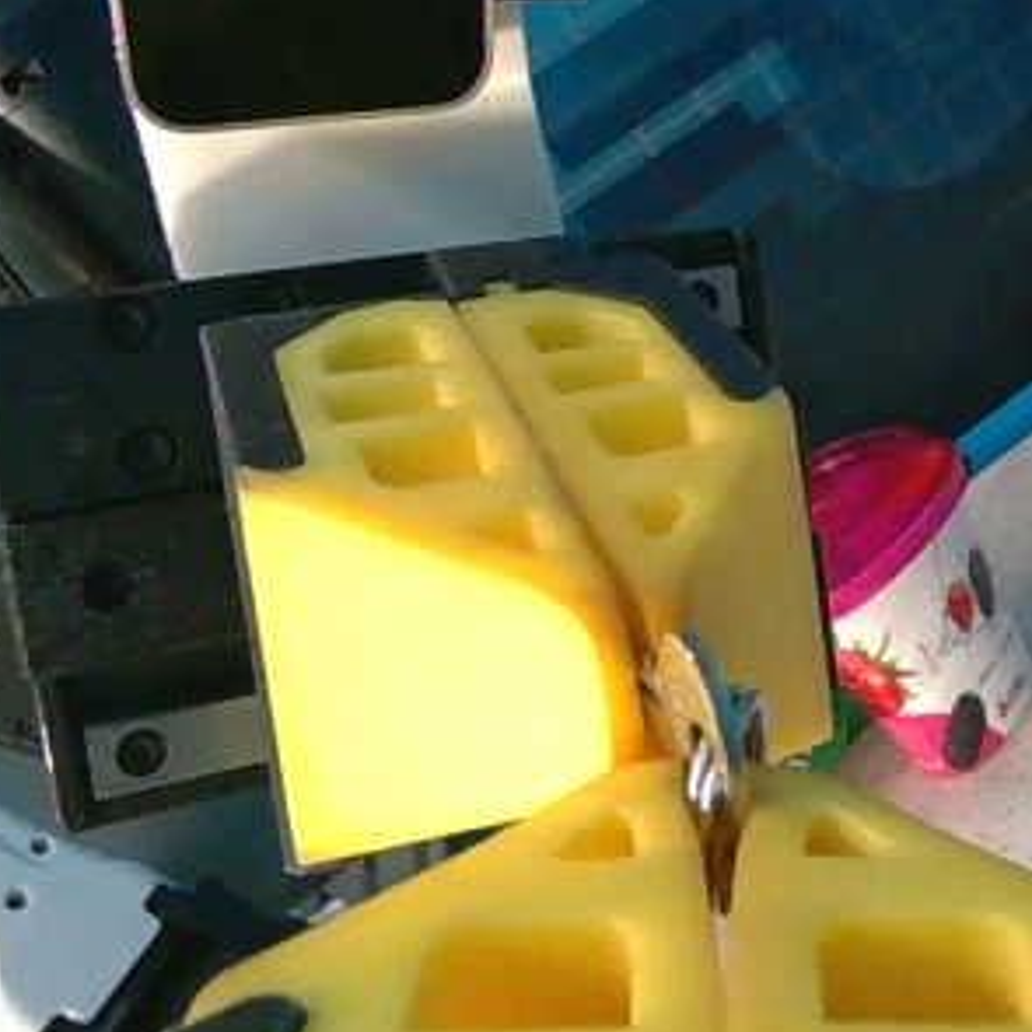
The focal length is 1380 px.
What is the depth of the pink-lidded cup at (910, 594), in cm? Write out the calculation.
Real span ≈ 12.9 cm
Edges: (858, 435), (968, 767)
Apparent span = √((968 - 858)² + (767 - 435)²) = 350 px
Distance = focal length · real span / apparent span = 1380 · 12.9 / 350 = 50.9 cm
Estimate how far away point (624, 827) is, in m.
0.082
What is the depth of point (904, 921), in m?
0.072
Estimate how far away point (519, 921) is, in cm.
7.2
